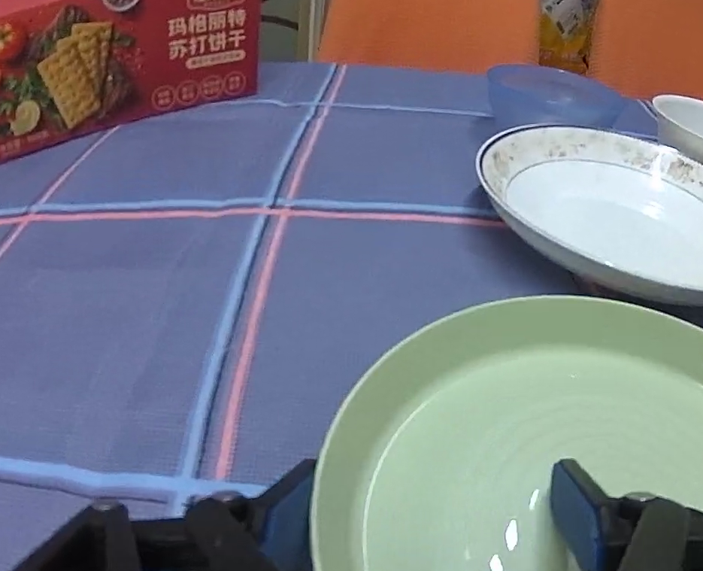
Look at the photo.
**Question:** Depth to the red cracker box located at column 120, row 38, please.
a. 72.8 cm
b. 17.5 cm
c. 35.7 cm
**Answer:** c.

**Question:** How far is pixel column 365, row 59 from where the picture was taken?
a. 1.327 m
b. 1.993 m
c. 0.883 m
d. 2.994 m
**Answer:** c.

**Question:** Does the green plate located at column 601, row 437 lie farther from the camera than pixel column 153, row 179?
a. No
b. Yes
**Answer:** a.

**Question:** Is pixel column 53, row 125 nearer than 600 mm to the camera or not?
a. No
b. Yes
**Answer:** b.

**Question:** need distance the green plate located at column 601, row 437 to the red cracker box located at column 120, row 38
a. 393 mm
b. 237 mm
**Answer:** a.

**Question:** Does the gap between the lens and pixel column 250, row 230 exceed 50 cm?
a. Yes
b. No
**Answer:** b.

